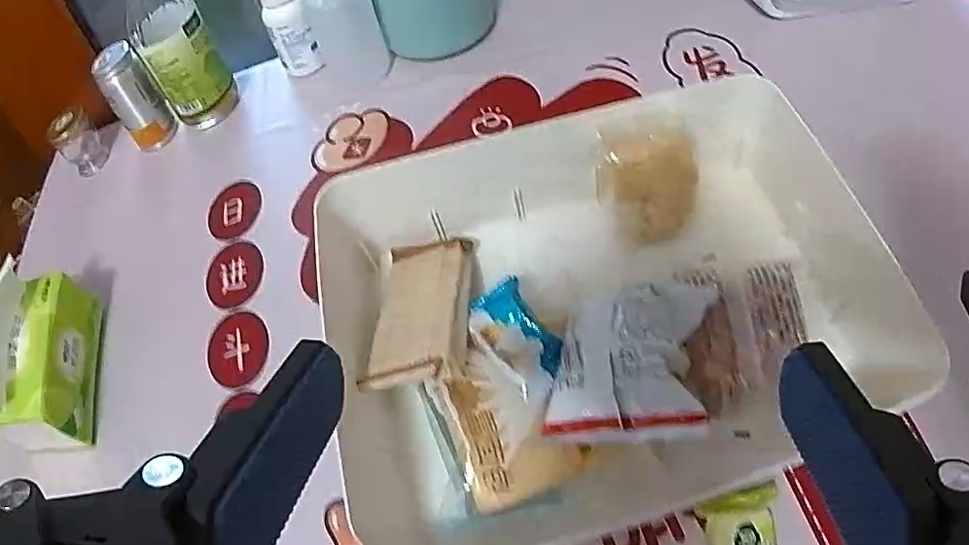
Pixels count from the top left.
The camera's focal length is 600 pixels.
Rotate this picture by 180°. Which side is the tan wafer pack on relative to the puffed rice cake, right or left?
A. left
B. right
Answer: B. right
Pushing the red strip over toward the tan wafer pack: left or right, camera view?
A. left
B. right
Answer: A. left
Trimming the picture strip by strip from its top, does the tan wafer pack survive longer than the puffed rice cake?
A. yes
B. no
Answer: A. yes
